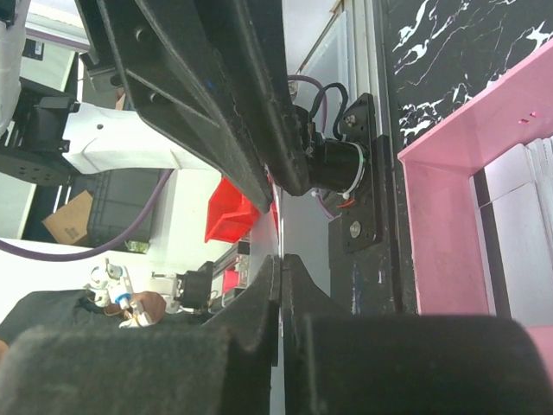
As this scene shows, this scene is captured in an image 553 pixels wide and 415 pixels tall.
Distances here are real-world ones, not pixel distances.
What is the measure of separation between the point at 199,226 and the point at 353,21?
1.985m

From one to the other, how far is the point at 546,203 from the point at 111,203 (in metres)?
2.334

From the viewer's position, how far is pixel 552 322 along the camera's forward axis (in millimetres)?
206

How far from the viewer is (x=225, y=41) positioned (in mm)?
127

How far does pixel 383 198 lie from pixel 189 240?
2.067 metres

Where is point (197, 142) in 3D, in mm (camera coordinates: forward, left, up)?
(160, 33, 28)

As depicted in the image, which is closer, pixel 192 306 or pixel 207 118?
pixel 207 118

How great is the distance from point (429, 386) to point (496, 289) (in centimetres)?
25.6

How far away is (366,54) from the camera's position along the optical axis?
1.640 ft

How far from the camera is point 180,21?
0.387 feet

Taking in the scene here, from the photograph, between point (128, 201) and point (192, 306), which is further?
point (128, 201)

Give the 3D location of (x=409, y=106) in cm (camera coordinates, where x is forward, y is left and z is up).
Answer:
(39.4, -14.1, 10.7)

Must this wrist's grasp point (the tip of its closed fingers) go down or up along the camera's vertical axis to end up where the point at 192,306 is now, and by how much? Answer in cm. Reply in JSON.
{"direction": "down", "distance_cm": 27.3}

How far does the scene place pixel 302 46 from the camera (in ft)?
2.279

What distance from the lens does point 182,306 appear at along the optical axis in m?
1.112

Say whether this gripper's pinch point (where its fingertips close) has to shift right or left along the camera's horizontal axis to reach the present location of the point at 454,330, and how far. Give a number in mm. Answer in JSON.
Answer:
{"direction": "right", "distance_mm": 19}

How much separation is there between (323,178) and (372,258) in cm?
10.6

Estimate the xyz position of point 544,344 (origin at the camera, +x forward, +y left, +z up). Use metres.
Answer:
(0.213, -0.158, -0.081)

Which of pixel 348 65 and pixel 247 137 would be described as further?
pixel 348 65

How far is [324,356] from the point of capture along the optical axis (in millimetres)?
31

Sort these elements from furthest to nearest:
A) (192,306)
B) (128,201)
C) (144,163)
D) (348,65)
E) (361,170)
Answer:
(128,201) > (192,306) > (348,65) > (361,170) > (144,163)

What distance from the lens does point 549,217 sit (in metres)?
0.216

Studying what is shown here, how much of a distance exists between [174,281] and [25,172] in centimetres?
77.1

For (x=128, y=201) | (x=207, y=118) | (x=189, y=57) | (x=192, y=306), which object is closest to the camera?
(x=189, y=57)

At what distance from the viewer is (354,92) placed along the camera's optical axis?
1.687ft

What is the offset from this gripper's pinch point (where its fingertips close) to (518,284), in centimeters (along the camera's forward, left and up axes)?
(7.8, -15.4, -2.9)

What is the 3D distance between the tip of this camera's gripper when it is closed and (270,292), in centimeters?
5.1
